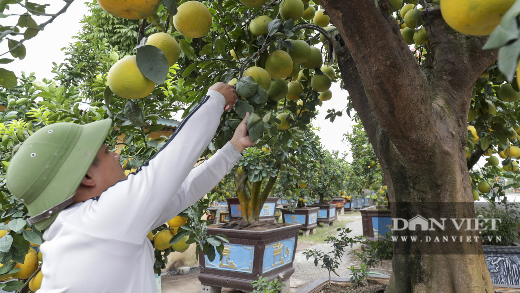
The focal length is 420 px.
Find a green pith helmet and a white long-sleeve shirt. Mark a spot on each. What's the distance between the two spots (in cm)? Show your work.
Green pith helmet: pixel (53, 167), depth ~ 116.0 cm
White long-sleeve shirt: pixel (124, 221), depth ~ 107.7 cm
Offset across the image ~ 26.4 cm
Depth offset = 116.0 - 107.7 = 8.3 cm
Distance = sqrt(offset across the image**2 + depth offset**2) = sqrt(26.4**2 + 8.3**2) = 27.7 cm
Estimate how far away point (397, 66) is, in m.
1.294
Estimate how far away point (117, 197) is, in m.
1.078
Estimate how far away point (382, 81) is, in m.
1.296
